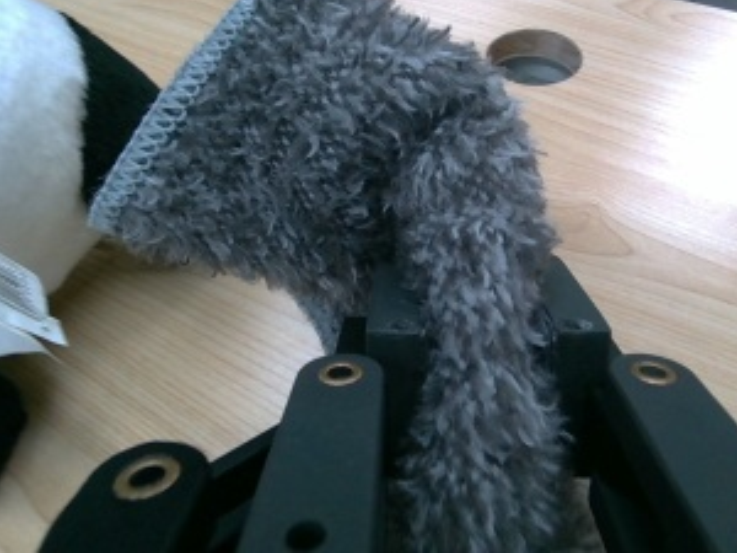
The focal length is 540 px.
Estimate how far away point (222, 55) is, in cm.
9.3
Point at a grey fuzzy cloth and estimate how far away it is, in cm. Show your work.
Location: (330, 153)
Edge pixels: (199, 49), (562, 426)
Size in the image = √((562 - 199)² + (426 - 49)²) = 523 px
Actual size ≈ 8.6 cm
Distance = focal length · actual size / size in the image = 540 · 8.6 / 523 = 8.9 cm
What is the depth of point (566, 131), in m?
0.244
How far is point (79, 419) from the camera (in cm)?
17.6
